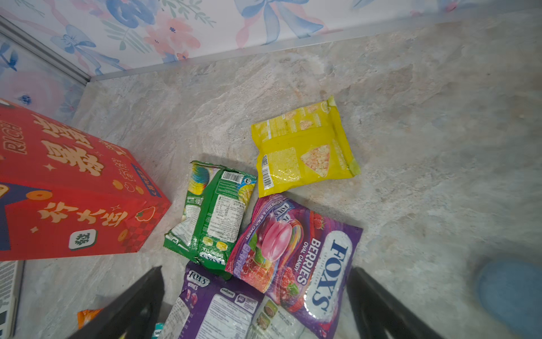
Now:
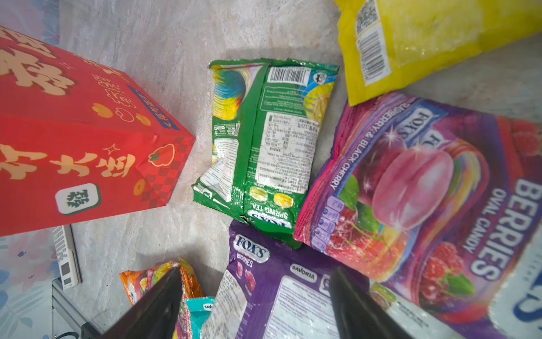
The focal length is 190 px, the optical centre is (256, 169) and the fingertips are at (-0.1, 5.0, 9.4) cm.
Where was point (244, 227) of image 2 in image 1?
[196, 266]
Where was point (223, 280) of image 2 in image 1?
[175, 305]
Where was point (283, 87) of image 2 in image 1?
[228, 183]
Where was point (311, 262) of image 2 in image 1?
[234, 288]
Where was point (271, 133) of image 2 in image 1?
[219, 206]
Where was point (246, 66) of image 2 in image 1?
[212, 167]
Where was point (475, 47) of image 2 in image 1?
[300, 182]
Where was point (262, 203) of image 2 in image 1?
[209, 247]
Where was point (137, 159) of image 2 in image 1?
[128, 215]
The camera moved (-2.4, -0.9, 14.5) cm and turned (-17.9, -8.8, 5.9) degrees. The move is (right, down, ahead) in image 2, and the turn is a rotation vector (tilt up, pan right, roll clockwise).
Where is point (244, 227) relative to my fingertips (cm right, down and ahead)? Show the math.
Match in image 1: (196, 266)
Lens distortion: small, but non-square pixels can throw off triangulation
Depth by eye: about 20.7 cm
Right of the camera: about -1.3 cm
Down from the camera: about 5.9 cm
Offset = (right, down, depth) - fingertips = (-1.3, 5.9, 20.7) - (-0.1, 5.0, 9.4) = (-1.2, 0.9, 11.3) cm
Would the fingertips close on that exact spot? no
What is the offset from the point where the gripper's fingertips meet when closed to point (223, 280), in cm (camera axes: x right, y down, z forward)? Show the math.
Match in image 1: (175, 305)
Lens distortion: small, but non-square pixels can throw off triangulation
Depth by eye: about 19.9 cm
Right of the camera: about -3.4 cm
Down from the camera: about 10.9 cm
Offset = (right, down, depth) - fingertips = (-3.4, 10.9, 19.9) - (-0.1, 5.0, 9.4) = (-3.3, 5.9, 10.5) cm
Would the fingertips close on that exact spot? no
